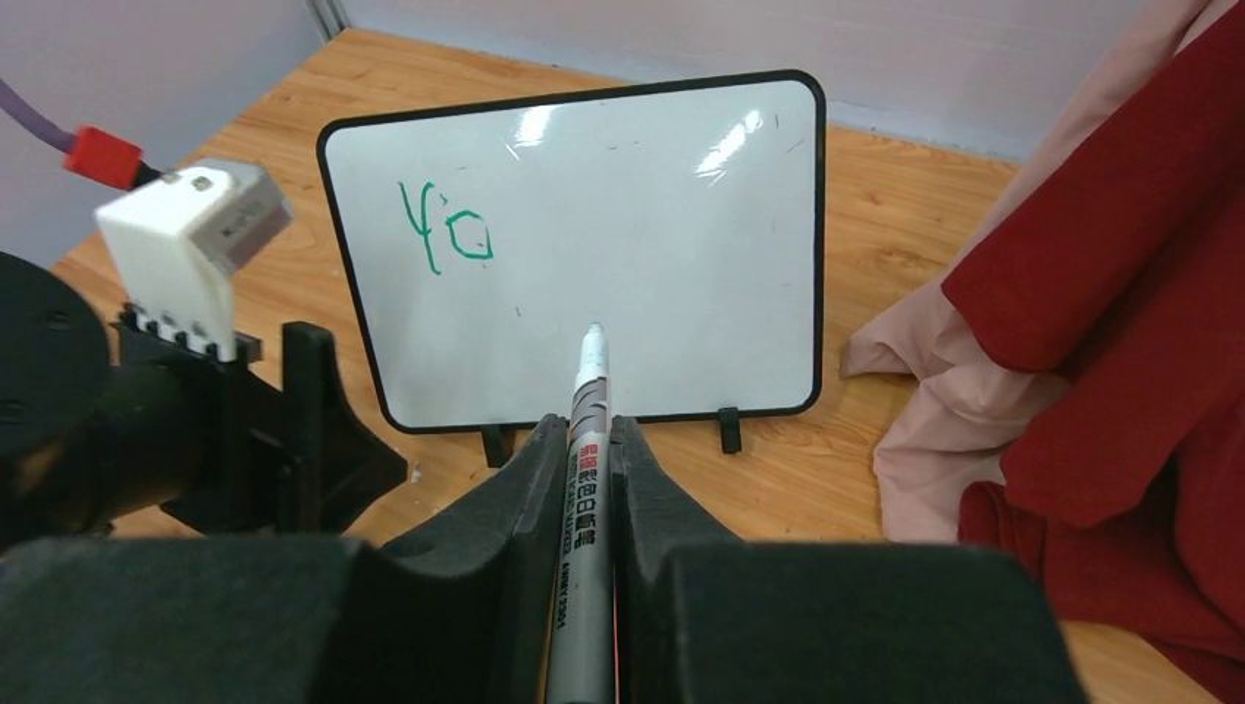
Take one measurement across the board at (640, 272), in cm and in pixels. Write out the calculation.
Real size ≈ 29.9 cm
Opposite edges: (353, 302), (822, 254)
Size in pixels = √((822 - 353)² + (302 - 254)²) = 471 px
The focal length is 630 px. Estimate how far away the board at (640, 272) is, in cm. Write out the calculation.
Distance from the camera = focal length × real size / size in pixels = 630 × 29.9 / 471 = 40.0 cm
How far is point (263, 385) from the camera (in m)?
0.25
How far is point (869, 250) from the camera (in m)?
0.52
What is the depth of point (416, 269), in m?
0.40
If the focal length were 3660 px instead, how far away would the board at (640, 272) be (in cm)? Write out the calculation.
Distance from the camera = focal length × real size / size in pixels = 3660 × 29.9 / 471 = 232.3 cm
